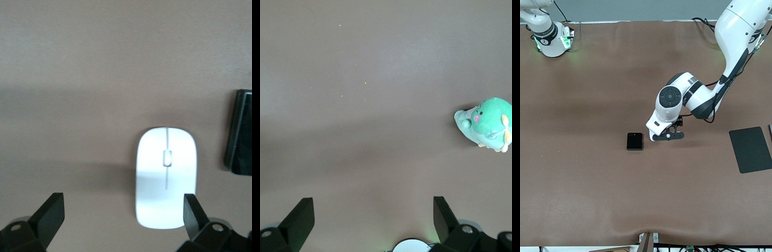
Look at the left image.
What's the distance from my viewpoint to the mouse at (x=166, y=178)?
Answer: Its depth is about 19 cm.
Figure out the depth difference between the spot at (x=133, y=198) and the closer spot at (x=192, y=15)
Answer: Estimated 4 cm.
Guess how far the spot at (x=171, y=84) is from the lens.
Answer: That's 19 cm.
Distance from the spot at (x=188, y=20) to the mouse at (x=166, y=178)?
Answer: The distance is about 15 cm.
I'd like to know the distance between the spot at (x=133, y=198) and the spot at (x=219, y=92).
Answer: Straight line: 14 cm.
